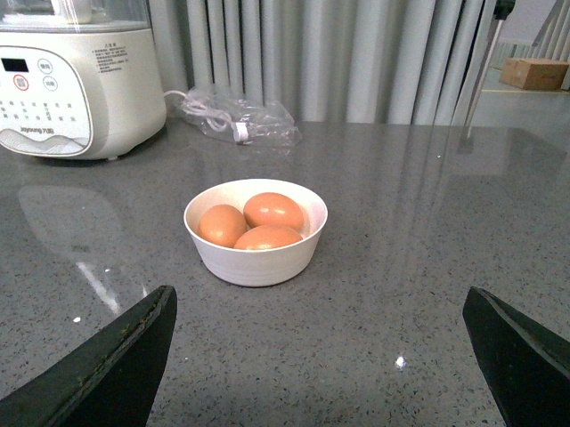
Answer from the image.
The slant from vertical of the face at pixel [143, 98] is 0 degrees.
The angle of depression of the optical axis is 30 degrees.
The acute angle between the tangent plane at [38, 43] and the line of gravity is 19 degrees.
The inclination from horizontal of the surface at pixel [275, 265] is 74 degrees.
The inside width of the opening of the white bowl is 0.112 meters.
